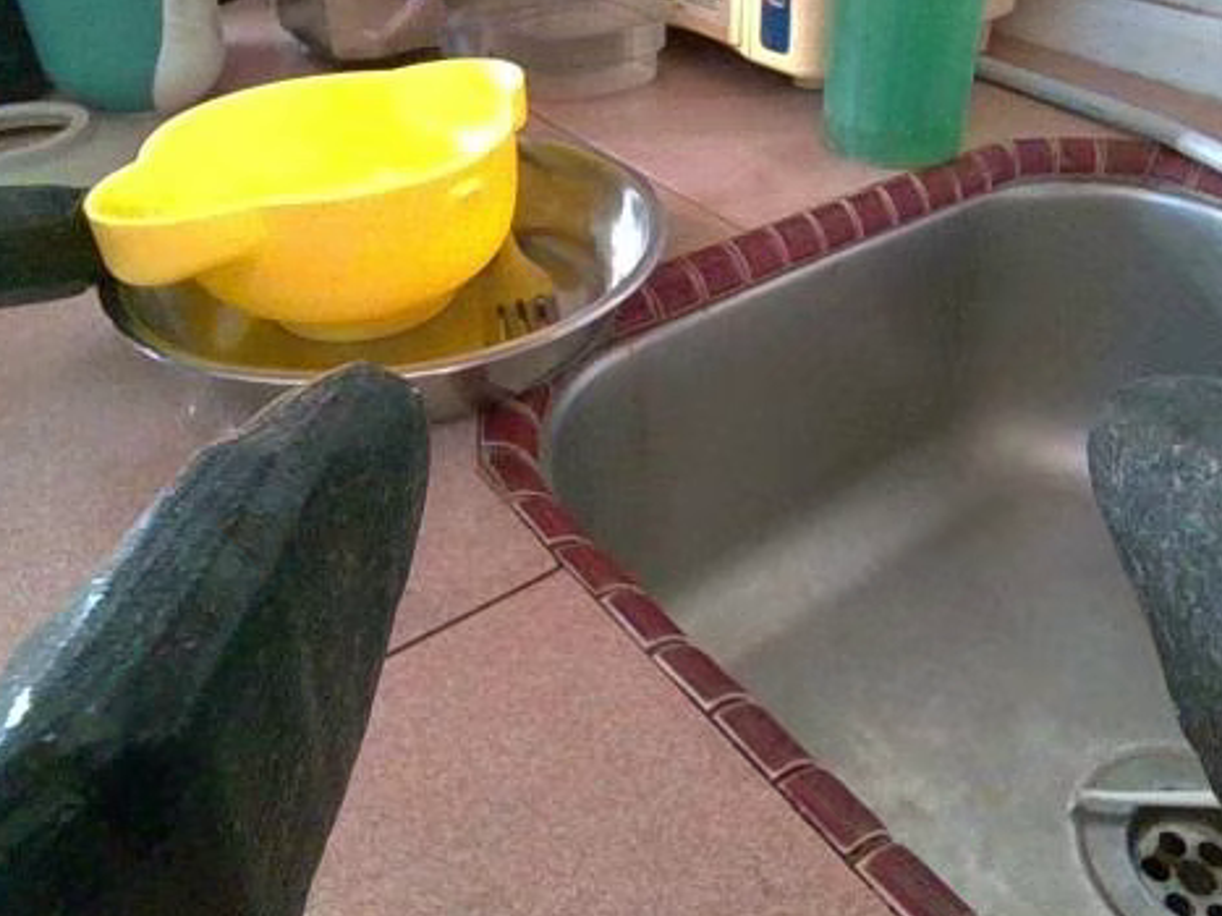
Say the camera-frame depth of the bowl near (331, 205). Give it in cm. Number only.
27.6
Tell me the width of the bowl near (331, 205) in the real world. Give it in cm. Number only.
11.3
